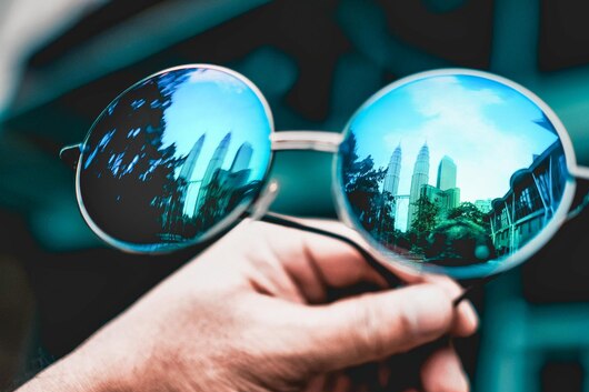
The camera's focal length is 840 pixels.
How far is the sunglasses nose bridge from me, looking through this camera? About 20.6 cm
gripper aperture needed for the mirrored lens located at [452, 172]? About 5.3 cm
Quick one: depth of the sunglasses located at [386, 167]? About 19.6 cm
